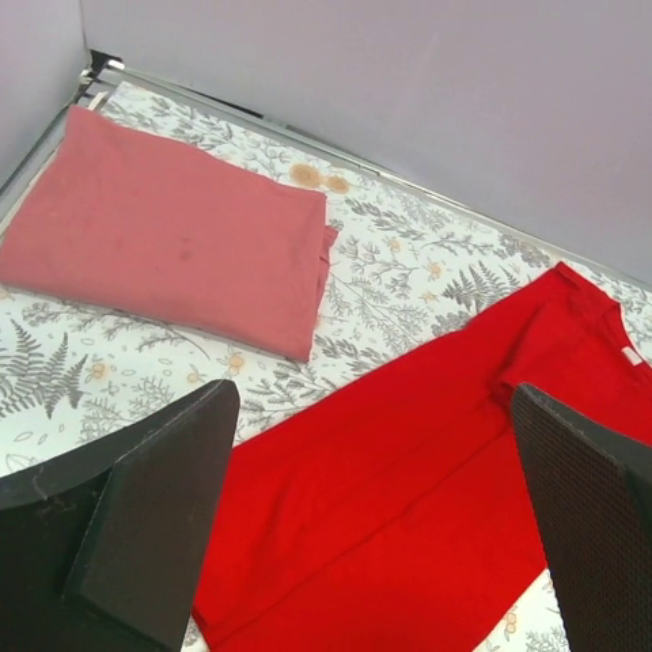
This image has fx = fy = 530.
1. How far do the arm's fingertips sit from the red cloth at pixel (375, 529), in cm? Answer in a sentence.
The distance separating the red cloth at pixel (375, 529) from the fingertips is 35 cm.
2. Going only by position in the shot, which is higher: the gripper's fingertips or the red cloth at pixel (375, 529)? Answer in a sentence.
The gripper's fingertips are higher in the shot.
